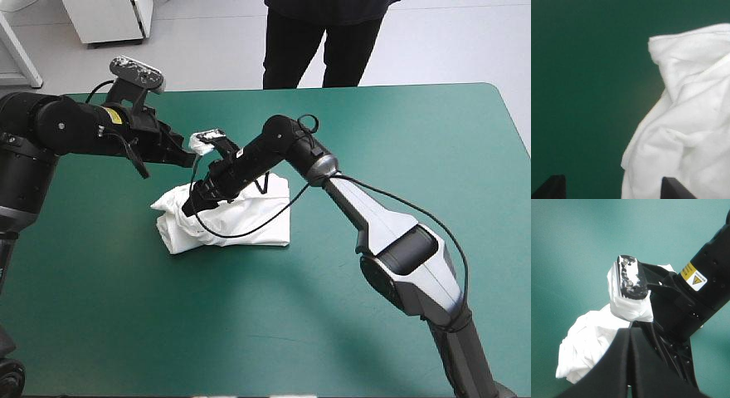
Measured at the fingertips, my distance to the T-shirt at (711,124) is 12.3 cm.
